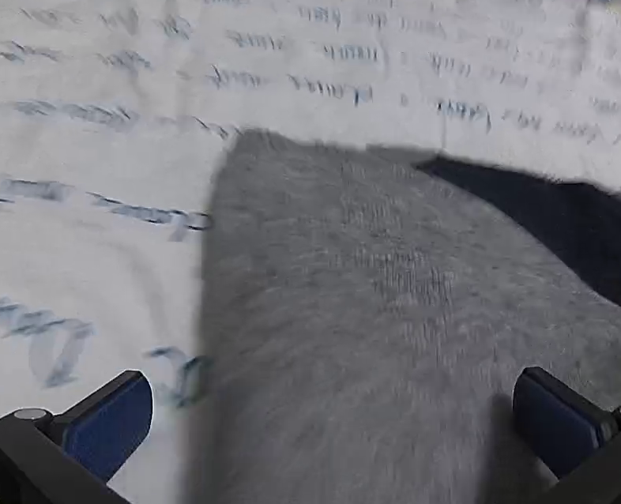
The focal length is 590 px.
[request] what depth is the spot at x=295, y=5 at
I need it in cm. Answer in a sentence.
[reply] The picture puts the spot at x=295, y=5 at a depth of 42.1 centimetres.
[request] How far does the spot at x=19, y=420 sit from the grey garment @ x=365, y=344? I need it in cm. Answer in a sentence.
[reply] In the real scene, the grey garment @ x=365, y=344 and the spot at x=19, y=420 are separated by 8.4 centimetres, point to point.
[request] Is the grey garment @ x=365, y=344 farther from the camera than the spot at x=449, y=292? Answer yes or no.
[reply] No.
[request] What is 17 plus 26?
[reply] It's 43.
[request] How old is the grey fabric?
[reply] Can't tell from the photo.
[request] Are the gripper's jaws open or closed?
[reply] The gripper's jaws are open, with a wide gap between them.
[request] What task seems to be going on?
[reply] Probably handling or folding a cloth item.
